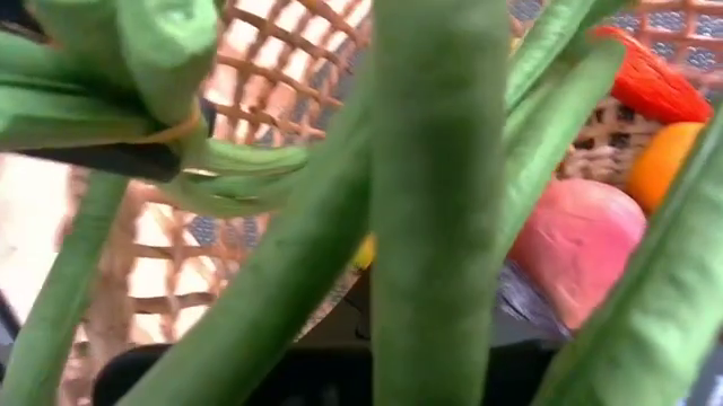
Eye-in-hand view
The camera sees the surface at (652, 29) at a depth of 21 cm.
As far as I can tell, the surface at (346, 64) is 22 cm from the camera.
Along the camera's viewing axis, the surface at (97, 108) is 6 cm out.
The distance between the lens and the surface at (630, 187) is 22 cm.
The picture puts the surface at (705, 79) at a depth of 21 cm.
